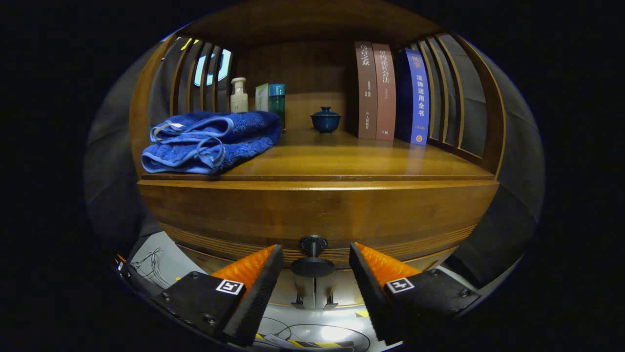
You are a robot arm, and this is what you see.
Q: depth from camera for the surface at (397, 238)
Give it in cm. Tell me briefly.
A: I'd say 13.1 cm.
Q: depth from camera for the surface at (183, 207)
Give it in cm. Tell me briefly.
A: I'd say 12.3 cm.
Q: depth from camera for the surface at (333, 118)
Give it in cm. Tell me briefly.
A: I'd say 31.3 cm.
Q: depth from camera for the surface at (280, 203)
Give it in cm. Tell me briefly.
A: I'd say 11.7 cm.
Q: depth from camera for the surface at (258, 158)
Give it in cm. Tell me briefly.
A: I'd say 17.2 cm.
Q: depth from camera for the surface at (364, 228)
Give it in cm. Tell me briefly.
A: I'd say 12.6 cm.
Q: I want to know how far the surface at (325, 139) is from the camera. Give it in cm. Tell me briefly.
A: It's 27.5 cm away.
